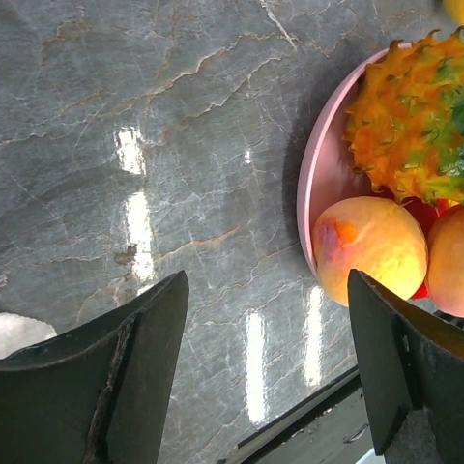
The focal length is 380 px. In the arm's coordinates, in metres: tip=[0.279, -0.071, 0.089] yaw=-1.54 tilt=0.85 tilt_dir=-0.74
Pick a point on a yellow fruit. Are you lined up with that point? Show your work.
Yellow fruit: at (367, 234)
Going straight down, the gripper lands at: (175, 230)
Offset right in the image: about 0.089 m
Offset up in the image: about -0.005 m
Image right, in the arm's axes = (cos(yaw), sin(yaw)) = (cos(-1.54), sin(-1.54)) = (0.031, -1.000)
Image up, in the arm's axes = (-sin(yaw), cos(yaw)) = (1.000, 0.031)
Move = offset right * image right + offset up * image up = 0.089 * (0.031, -1.000) + (-0.005) * (1.000, 0.031) = (-0.002, -0.089) m
Goal = tip + move = (0.279, -0.071) + (-0.002, -0.089) = (0.277, -0.160) m
Length of the move = sqrt((-0.002)^2 + (-0.089)^2) = 0.089 m
Lined up (within 0.02 m)? 0.089 >= 0.02, so no
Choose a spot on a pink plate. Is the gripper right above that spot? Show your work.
Pink plate: at (327, 183)
Going straight down, the gripper lands at: (175, 230)
Offset right in the image: about 0.115 m
Offset up in the image: about 0.013 m
Image right, in the arm's axes = (cos(yaw), sin(yaw)) = (cos(-1.54), sin(-1.54)) = (0.031, -1.000)
Image up, in the arm's axes = (-sin(yaw), cos(yaw)) = (1.000, 0.031)
Move = offset right * image right + offset up * image up = 0.115 * (0.031, -1.000) + 0.013 * (1.000, 0.031) = (0.017, -0.115) m
Goal = tip + move = (0.279, -0.071) + (0.017, -0.115) = (0.296, -0.186) m
Length of the move = sqrt(0.017^2 + (-0.115)^2) = 0.116 m
Lined up (within 0.02 m)? 0.116 >= 0.02, so no
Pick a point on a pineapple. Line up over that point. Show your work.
Pineapple: at (453, 118)
Going straight down, the gripper lands at: (175, 230)
Offset right in the image: about 0.107 m
Offset up in the image: about 0.060 m
Image right, in the arm's axes = (cos(yaw), sin(yaw)) = (cos(-1.54), sin(-1.54)) = (0.031, -1.000)
Image up, in the arm's axes = (-sin(yaw), cos(yaw)) = (1.000, 0.031)
Move = offset right * image right + offset up * image up = 0.107 * (0.031, -1.000) + 0.060 * (1.000, 0.031) = (0.063, -0.105) m
Goal = tip + move = (0.279, -0.071) + (0.063, -0.105) = (0.342, -0.176) m
Length of the move = sqrt(0.063^2 + (-0.105)^2) = 0.122 m
Lined up before moving (within 0.02 m)? 0.122 >= 0.02, so no
